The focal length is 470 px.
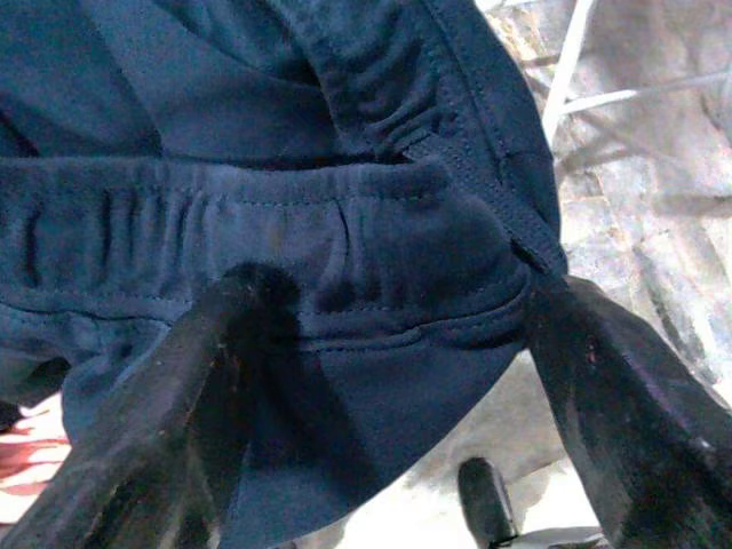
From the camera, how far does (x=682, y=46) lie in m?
0.90

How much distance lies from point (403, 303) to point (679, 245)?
0.89 metres

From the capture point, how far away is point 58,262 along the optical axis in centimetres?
10.2

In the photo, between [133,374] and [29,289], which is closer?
[133,374]

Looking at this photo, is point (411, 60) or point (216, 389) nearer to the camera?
point (216, 389)

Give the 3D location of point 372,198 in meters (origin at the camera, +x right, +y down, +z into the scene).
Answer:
(0.000, -0.016, 0.096)

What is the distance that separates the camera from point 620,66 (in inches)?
34.07

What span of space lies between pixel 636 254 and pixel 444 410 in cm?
82.1

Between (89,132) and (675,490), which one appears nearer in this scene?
(675,490)

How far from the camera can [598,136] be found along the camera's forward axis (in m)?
0.84

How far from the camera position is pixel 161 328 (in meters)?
0.10

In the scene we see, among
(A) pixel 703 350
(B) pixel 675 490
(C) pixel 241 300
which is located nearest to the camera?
(B) pixel 675 490

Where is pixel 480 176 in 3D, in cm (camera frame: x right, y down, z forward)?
(2.5, -2.3, 10.4)

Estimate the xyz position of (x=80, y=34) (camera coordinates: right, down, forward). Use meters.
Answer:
(-0.066, -0.055, 0.104)

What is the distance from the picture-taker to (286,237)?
98 mm

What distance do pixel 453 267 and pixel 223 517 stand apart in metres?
0.06

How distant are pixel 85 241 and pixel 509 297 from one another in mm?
94

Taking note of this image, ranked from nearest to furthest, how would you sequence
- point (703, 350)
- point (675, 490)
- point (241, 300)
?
point (675, 490) < point (241, 300) < point (703, 350)

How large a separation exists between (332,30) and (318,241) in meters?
0.04

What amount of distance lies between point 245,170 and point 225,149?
1.2 centimetres

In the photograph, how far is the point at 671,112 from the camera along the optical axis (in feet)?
2.85

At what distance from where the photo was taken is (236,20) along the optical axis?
99mm

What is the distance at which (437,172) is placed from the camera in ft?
0.31
